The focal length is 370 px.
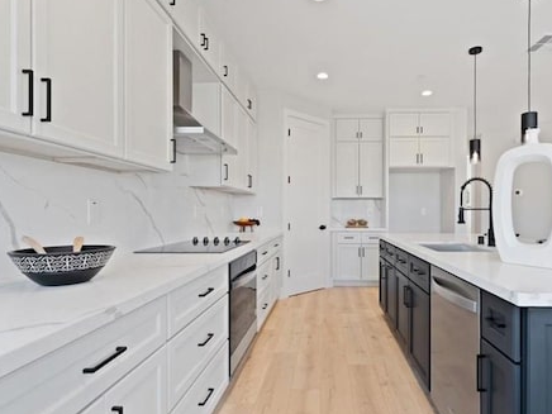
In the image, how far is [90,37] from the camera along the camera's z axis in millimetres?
1433

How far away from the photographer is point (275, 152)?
16.3ft

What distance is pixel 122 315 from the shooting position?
3.50 feet

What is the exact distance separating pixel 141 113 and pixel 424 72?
3.44 m

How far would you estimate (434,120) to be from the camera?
213 inches

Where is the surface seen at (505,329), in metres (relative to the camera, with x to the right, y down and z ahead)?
(0.73, 0.39, 1.10)

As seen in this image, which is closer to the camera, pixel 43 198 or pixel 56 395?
pixel 56 395

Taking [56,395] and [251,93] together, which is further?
[251,93]

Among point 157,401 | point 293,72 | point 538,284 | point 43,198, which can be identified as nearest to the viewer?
point 538,284

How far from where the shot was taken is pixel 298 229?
5.09 m

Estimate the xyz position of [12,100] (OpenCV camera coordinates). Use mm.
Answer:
(-703, -286, 1093)

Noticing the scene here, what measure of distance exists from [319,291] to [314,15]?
11.6ft

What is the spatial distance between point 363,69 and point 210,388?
3.48 m

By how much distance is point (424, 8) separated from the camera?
2775 millimetres

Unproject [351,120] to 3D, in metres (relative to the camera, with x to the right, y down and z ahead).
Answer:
(1.20, -1.35, 5.74)

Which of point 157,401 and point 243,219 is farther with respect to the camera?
point 243,219

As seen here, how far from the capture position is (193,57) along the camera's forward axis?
8.42ft

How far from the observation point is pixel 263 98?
16.3ft

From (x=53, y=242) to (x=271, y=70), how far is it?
321 cm

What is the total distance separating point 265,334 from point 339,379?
3.60 ft

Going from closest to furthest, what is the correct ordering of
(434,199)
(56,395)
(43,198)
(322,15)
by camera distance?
(56,395)
(43,198)
(322,15)
(434,199)

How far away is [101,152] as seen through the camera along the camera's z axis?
1504 mm

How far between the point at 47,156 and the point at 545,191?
6.95 meters
